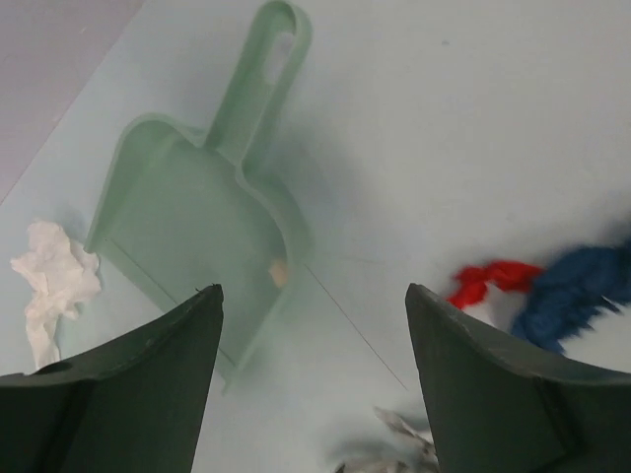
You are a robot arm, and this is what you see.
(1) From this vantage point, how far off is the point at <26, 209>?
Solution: 0.303 meters
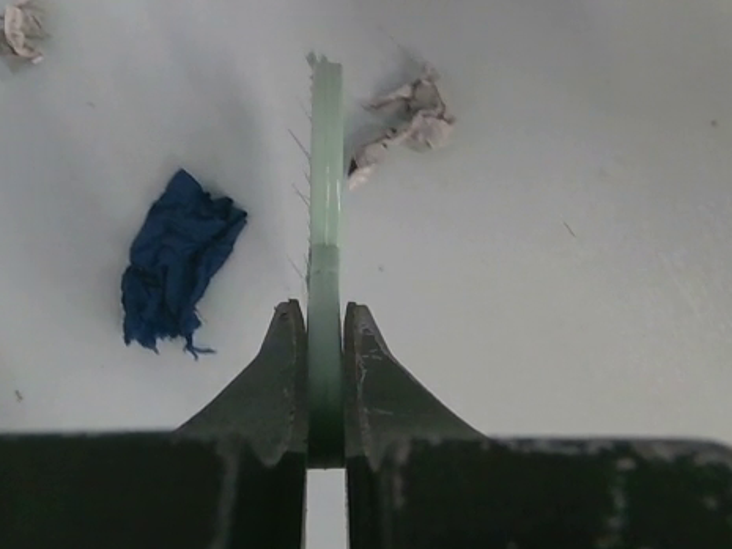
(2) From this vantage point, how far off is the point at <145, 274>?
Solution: 0.387 meters
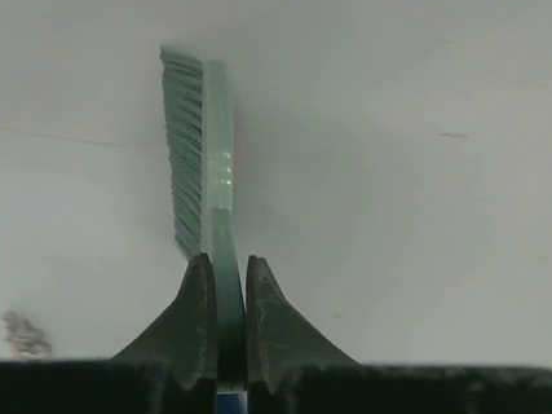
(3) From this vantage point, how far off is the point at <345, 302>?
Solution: 0.285 meters
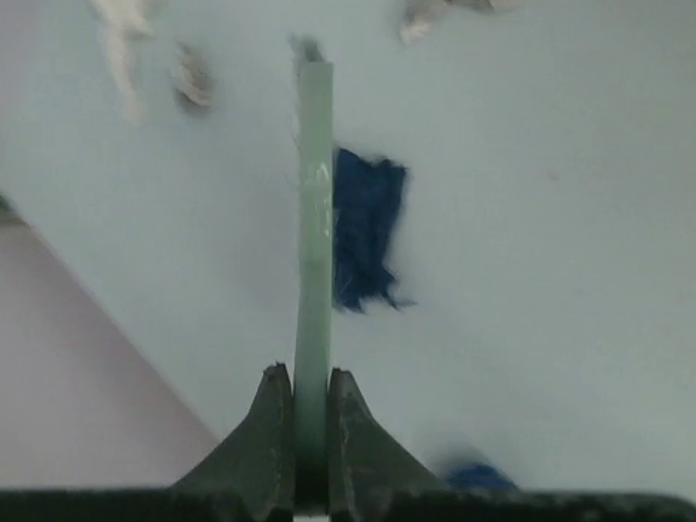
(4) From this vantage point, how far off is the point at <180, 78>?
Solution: 0.442 meters
